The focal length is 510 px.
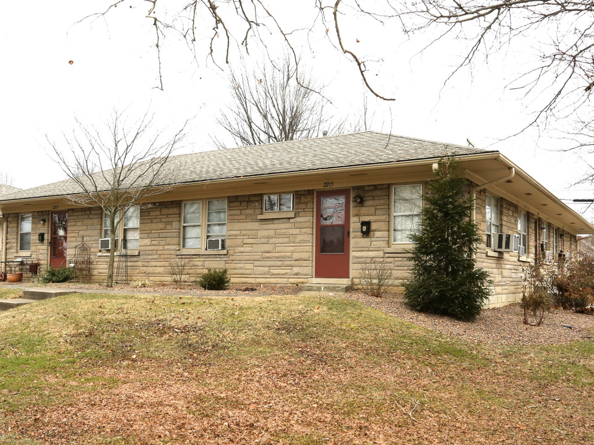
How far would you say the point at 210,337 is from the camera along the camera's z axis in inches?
283

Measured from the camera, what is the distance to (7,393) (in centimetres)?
513

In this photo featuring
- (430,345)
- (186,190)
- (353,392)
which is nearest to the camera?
(353,392)

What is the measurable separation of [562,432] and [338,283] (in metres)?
7.33

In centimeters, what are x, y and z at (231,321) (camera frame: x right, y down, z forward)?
(-101, 152, 783)

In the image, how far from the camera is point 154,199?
14656 millimetres

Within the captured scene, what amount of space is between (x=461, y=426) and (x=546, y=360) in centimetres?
296

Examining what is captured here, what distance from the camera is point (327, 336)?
281 inches

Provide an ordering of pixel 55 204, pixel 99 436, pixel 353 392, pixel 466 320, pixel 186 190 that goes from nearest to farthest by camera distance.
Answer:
pixel 99 436
pixel 353 392
pixel 466 320
pixel 186 190
pixel 55 204

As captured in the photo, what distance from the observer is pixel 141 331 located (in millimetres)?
7477

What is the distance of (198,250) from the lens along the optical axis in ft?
45.7

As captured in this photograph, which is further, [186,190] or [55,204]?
[55,204]

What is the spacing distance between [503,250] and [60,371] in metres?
10.3

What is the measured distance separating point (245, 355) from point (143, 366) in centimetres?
127

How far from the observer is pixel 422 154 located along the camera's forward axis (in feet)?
35.8

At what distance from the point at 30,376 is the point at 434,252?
21.9 ft

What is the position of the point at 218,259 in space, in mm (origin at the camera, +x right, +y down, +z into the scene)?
(-2100, 1004, 13617)

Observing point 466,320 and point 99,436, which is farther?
point 466,320

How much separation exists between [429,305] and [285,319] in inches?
116

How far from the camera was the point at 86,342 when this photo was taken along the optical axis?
7.11 metres

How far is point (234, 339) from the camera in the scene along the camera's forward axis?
280 inches

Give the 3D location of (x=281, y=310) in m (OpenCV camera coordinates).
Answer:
(-0.26, 1.45, 8.33)

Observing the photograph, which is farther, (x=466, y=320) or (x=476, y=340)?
(x=466, y=320)
